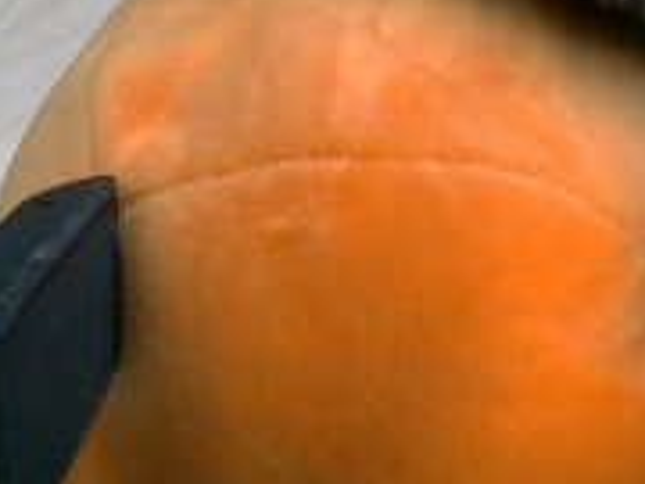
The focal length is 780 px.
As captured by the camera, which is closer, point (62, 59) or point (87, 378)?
point (87, 378)

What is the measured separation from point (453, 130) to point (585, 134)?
16mm

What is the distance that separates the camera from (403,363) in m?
0.08

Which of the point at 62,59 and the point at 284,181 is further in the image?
the point at 62,59

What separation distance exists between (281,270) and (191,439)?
0.067ft

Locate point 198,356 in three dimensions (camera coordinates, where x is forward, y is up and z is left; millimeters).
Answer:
(84, -12, 13)

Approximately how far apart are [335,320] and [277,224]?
0.45 inches

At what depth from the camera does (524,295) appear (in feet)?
0.26

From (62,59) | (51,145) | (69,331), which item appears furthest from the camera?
(62,59)

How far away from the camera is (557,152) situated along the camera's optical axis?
0.08 metres

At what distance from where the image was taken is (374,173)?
78mm

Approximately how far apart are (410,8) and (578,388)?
4.4 centimetres

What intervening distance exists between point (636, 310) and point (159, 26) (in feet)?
0.21

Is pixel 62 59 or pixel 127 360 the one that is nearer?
pixel 127 360

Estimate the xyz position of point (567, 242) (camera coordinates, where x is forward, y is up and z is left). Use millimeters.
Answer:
(80, 0, -25)

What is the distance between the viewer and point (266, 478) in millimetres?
82

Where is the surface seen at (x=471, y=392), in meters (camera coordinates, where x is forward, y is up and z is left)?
(0.079, -0.015, -0.015)

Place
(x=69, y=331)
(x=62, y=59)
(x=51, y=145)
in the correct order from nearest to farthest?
(x=69, y=331) → (x=51, y=145) → (x=62, y=59)

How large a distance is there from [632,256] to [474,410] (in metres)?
0.03

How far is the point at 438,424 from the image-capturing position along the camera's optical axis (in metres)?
0.08

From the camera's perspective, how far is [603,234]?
0.269 feet

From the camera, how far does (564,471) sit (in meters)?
0.08

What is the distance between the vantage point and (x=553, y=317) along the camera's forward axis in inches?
3.15
